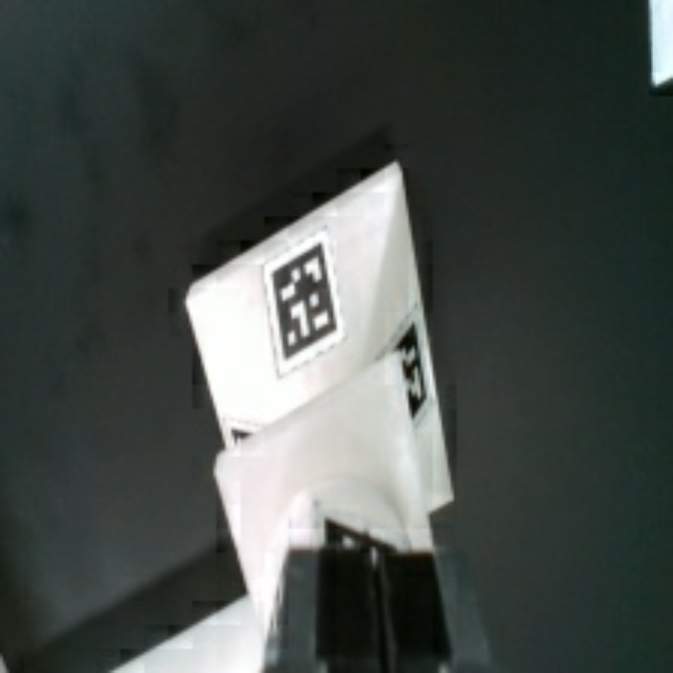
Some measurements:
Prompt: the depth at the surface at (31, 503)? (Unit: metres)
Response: 0.201m.

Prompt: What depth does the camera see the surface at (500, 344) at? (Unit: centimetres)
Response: 20.4cm.

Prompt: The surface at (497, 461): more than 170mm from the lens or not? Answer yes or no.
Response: Yes.

